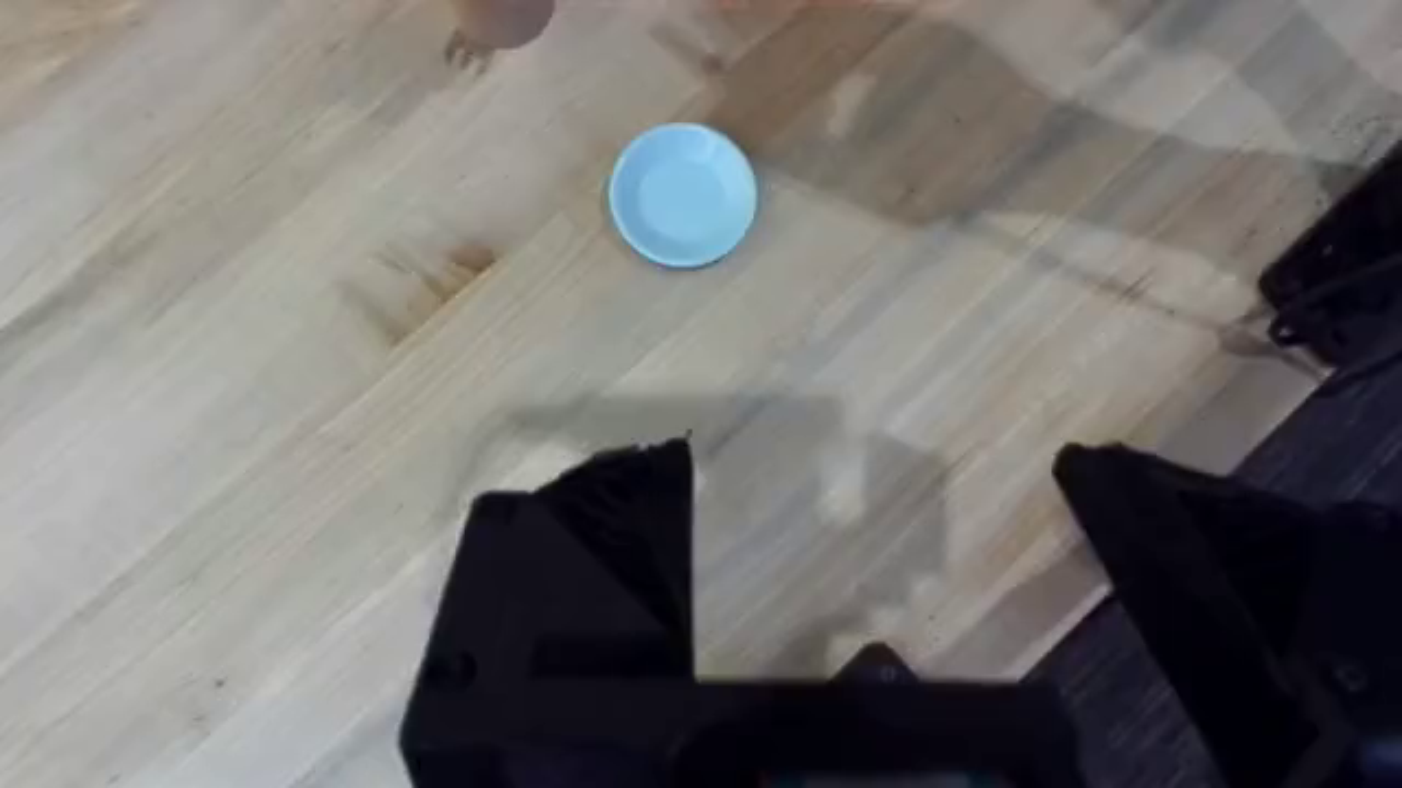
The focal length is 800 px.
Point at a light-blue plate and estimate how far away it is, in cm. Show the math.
Pixel: (684, 193)
Endpoints: (605, 195), (756, 195)
Size in the image = 756 - 605 = 151 px
True size ≈ 8.1 cm
Depth = focal length * true size / size in the image = 800 * 8.1 / 151 = 42.9 cm
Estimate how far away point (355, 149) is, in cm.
42.9
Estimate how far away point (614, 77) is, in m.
0.441
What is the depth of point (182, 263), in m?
0.418
